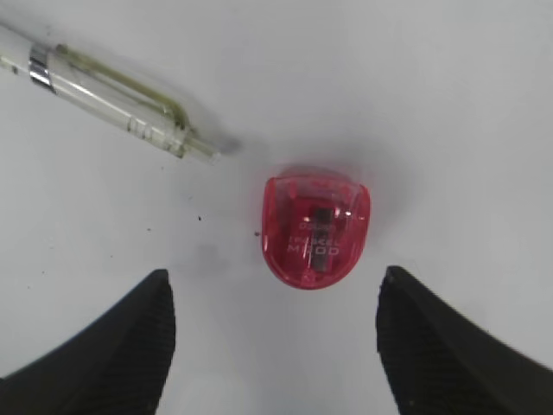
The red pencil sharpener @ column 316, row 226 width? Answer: 3.7 cm
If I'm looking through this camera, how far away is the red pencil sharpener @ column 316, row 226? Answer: 14.4 cm
